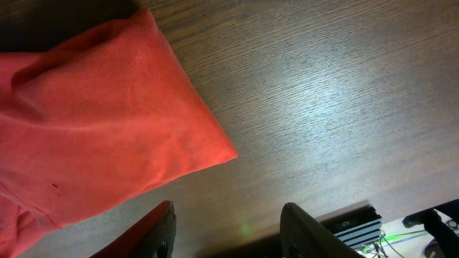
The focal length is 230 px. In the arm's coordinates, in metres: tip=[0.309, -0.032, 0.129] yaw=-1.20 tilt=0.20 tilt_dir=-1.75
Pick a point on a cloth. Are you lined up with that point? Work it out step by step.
Cloth: at (110, 129)
Going straight down, the gripper lands at: (204, 101)
Gap right in the picture ≈ -0.074 m
Gap up in the picture ≈ -0.013 m
Picture right, in the arm's axes = (cos(yaw), sin(yaw)) = (cos(-1.20), sin(-1.20)) = (0.362, -0.932)
Picture up, in the arm's axes = (-sin(yaw), cos(yaw)) = (0.932, 0.362)
Move = gap right · picture right + gap up · picture up = -0.074 · (0.362, -0.932) + (-0.013) · (0.932, 0.362) = (-0.039, 0.064) m
Target = tip + move = (0.309, -0.032) + (-0.039, 0.064) = (0.270, 0.032) m
Length of the move = √((-0.039)² + 0.064²) = 0.075 m
Lined up (within 0.02 m)? 0.075 ≥ 0.02, so no
